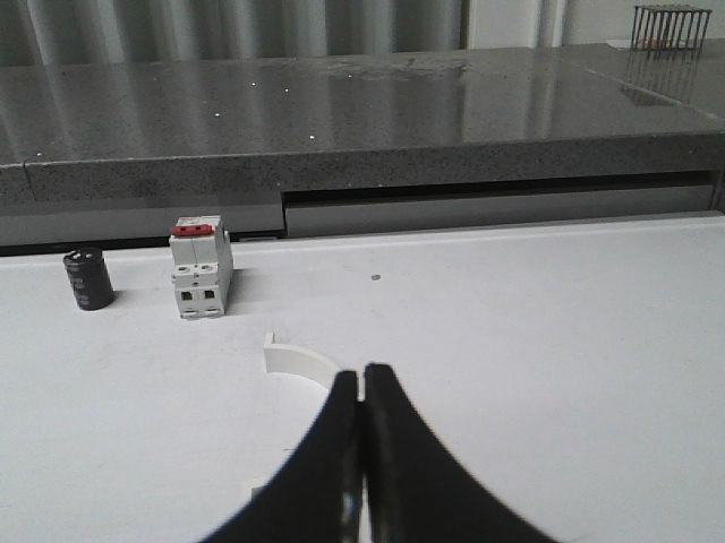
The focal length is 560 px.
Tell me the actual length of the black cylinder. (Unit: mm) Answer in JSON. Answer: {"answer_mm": 51}
